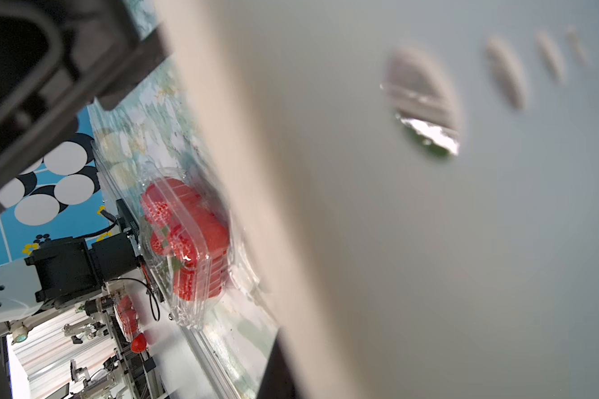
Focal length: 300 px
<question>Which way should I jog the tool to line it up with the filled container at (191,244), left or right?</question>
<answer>left</answer>
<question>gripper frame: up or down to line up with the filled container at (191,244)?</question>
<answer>down</answer>
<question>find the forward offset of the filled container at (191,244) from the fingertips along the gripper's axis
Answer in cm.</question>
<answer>about 10.2 cm</answer>
